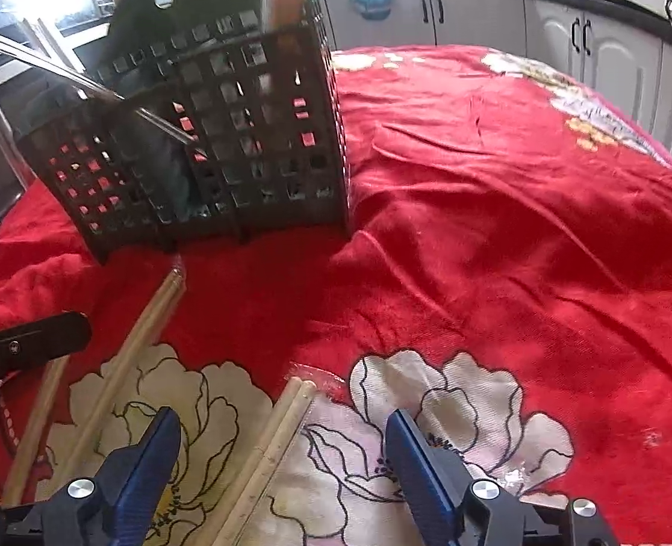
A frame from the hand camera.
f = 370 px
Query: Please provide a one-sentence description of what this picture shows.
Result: A robotic gripper is positioned over a table covered with a red floral cloth, on which there are pale wooden sticks and a dark perforated basket, with white cabinets in the background.
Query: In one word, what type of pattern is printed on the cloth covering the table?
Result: Floral
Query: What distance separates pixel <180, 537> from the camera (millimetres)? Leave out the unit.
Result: 91
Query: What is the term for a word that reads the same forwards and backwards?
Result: A palindrome
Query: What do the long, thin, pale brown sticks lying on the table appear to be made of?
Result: Wood or bamboo
